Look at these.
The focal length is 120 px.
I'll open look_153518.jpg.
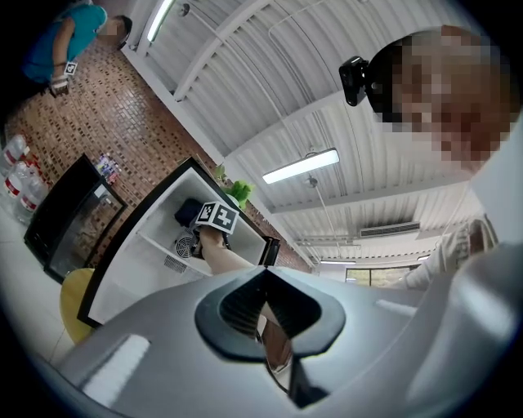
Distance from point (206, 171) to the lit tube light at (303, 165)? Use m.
1.51 meters
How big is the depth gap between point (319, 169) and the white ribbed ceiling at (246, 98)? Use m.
0.51 meters
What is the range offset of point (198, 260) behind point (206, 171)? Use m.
0.13 meters
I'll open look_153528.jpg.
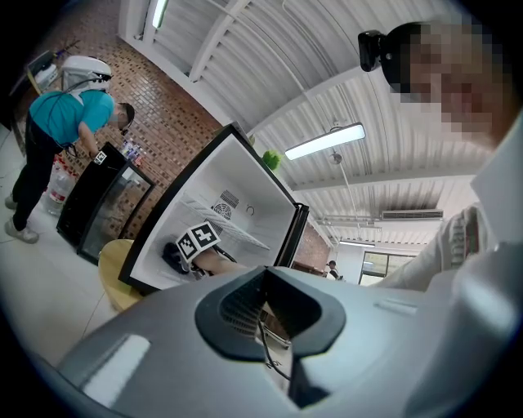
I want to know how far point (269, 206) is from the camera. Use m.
0.57 meters
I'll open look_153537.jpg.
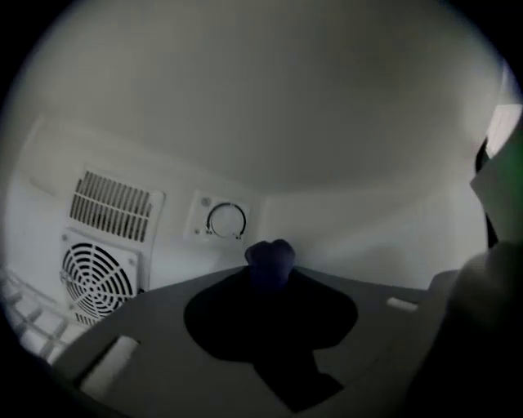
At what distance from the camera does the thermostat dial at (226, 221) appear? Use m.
0.12 meters
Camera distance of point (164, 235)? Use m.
0.09 meters
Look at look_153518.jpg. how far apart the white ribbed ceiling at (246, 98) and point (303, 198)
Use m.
2.12 meters
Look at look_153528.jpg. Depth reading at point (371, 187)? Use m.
2.01 meters
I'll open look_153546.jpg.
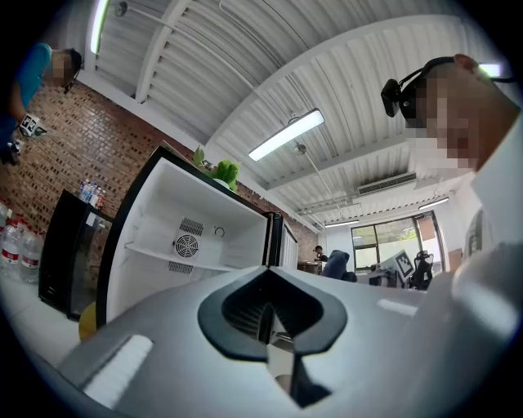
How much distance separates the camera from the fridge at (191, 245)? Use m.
0.40 meters
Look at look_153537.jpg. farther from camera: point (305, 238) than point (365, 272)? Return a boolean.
True
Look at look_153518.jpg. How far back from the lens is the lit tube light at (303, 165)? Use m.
1.59 meters
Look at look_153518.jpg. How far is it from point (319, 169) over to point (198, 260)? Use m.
2.13 meters
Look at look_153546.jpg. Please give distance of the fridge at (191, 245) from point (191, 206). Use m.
0.14 meters
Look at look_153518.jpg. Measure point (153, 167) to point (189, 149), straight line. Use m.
0.65 meters
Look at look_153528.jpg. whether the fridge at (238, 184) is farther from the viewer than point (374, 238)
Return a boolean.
False
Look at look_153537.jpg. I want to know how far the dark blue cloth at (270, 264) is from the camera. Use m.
0.10 meters
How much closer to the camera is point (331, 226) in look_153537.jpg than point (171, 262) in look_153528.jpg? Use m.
0.21 meters
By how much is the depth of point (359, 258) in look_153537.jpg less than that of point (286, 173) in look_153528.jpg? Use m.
2.89 meters
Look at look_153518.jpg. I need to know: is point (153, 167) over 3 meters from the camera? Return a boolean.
False
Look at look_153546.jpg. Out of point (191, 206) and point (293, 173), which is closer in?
Point (191, 206)
